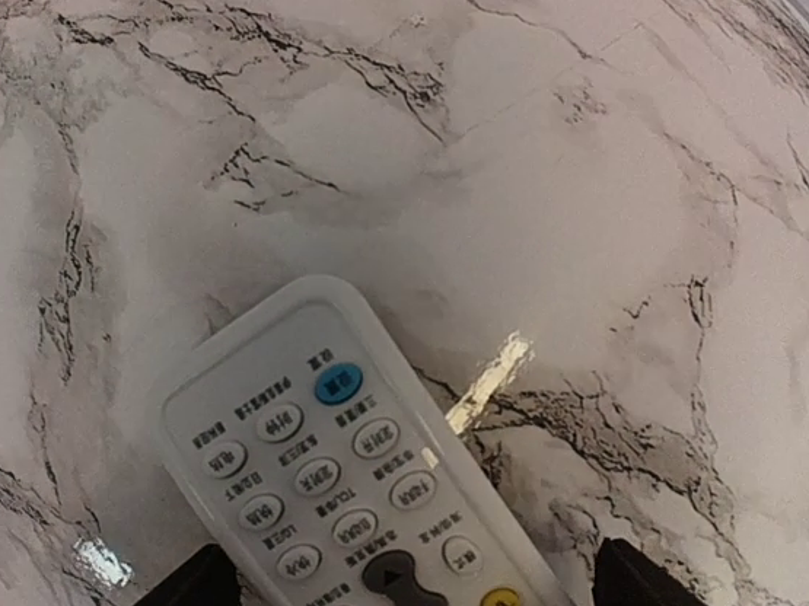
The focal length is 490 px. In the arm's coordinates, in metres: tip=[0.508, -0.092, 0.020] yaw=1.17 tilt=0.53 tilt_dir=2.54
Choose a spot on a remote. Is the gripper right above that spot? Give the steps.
Remote: pixel (308, 446)
Where the gripper would land: (415, 574)
Error right in the picture ≈ -0.020 m
Error up in the picture ≈ 0.030 m
Picture right, in the arm's axes = (cos(yaw), sin(yaw)) = (cos(1.17), sin(1.17)) = (0.390, 0.921)
Picture up, in the arm's axes = (-sin(yaw), cos(yaw)) = (-0.921, 0.390)
Move = error right × picture right + error up × picture up = -0.020 × (0.390, 0.921) + 0.030 × (-0.921, 0.390) = (-0.035, -0.007) m
New position = tip + move = (0.508, -0.092) + (-0.035, -0.007) = (0.473, -0.099) m
Length of the move = √((-0.035)² + (-0.007)²) = 0.036 m
Lined up (within 0.02 m)? 0.036 ≥ 0.02, so no
